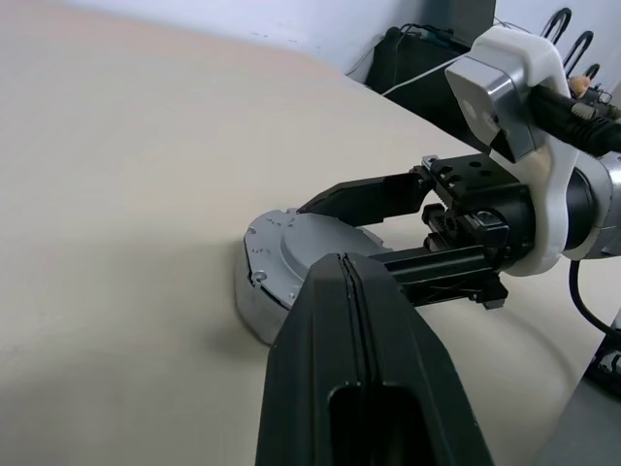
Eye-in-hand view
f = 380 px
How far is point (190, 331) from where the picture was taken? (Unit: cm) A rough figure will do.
18 centimetres
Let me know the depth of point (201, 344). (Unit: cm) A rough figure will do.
17 centimetres
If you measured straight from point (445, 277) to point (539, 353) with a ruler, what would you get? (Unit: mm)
160 millimetres
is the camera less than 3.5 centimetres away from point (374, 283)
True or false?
false
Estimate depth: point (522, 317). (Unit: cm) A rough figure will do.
28 centimetres
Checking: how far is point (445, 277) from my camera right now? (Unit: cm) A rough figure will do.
15 centimetres
